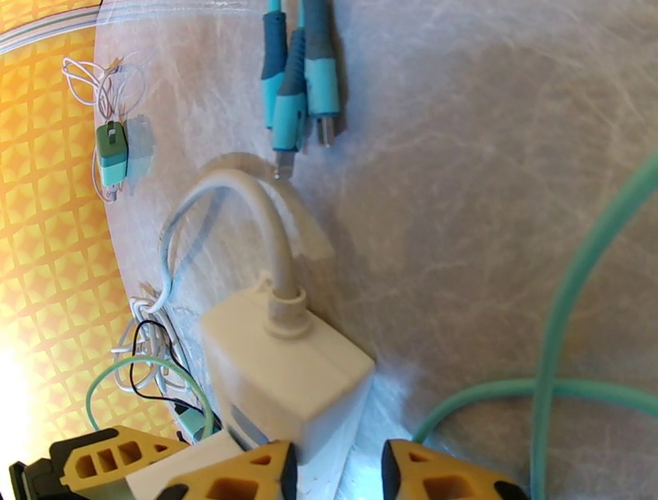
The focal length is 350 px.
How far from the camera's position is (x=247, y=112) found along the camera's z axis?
100 millimetres

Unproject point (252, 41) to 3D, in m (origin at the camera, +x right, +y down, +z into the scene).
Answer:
(-0.028, -0.071, 0.087)

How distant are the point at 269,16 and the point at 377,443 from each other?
13.4 cm

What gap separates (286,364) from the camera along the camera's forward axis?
0.292ft

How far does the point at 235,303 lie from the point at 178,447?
0.244ft

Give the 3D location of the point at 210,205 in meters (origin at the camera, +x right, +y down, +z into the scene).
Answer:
(-0.057, -0.027, 0.140)

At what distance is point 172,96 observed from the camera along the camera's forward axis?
0.142 m

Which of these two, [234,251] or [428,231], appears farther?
[234,251]

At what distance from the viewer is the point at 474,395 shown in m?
0.072

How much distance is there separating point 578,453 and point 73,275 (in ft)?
2.233

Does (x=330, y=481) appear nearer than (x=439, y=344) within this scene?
No

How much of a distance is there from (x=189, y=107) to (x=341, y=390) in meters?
0.132

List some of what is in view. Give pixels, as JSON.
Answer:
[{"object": "green cable", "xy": [552, 329]}]

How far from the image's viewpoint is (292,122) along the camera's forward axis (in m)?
0.075

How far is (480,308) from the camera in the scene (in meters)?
0.066

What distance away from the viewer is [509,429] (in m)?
0.069

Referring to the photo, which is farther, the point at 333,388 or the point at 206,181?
the point at 206,181

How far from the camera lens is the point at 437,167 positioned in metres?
0.063
